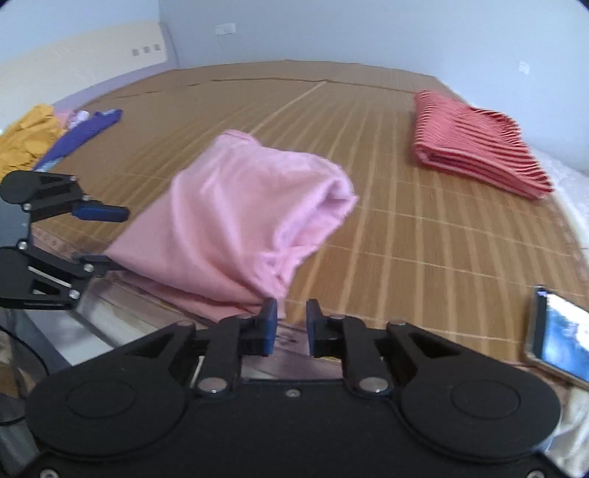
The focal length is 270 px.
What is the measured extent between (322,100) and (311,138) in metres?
0.24

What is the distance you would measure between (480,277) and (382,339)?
15.1 centimetres

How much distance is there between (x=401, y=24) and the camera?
3.860 feet

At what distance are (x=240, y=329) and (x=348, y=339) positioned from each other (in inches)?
1.45

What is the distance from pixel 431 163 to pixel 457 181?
0.124ft

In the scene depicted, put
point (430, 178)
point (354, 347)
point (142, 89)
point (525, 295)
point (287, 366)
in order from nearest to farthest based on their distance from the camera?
point (354, 347) < point (287, 366) < point (525, 295) < point (430, 178) < point (142, 89)

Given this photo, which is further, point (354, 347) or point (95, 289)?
point (95, 289)

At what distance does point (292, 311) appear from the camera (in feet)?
0.55

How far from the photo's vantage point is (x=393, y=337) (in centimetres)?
8.1

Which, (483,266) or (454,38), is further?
(454,38)

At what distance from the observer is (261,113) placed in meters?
0.48

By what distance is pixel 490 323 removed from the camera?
0.15 m

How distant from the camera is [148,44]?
1.41 metres

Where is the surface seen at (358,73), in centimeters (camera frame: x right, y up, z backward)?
(27.6, 71.4, -97.4)

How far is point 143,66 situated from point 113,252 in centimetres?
203.6

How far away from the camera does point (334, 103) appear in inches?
20.57

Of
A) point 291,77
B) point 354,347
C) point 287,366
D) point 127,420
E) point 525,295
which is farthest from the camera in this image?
point 291,77

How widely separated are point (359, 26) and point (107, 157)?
1651 millimetres

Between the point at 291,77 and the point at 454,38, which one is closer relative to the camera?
the point at 291,77

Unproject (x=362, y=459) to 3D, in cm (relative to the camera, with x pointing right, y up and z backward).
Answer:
(1.2, -3.8, -3.6)

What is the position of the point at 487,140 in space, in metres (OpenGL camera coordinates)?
(0.268, 0.141, -0.288)

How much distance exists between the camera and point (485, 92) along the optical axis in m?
1.25

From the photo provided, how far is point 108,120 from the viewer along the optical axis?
562mm
